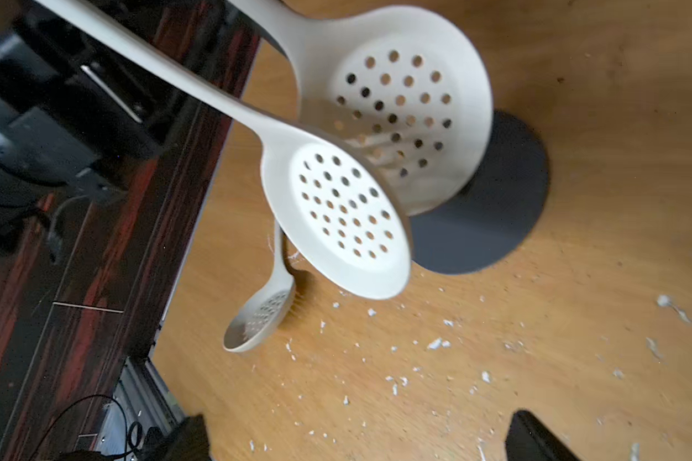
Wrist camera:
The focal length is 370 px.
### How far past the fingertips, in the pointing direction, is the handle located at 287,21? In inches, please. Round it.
5

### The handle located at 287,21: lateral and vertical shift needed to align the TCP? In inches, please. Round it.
1 left / 3 up

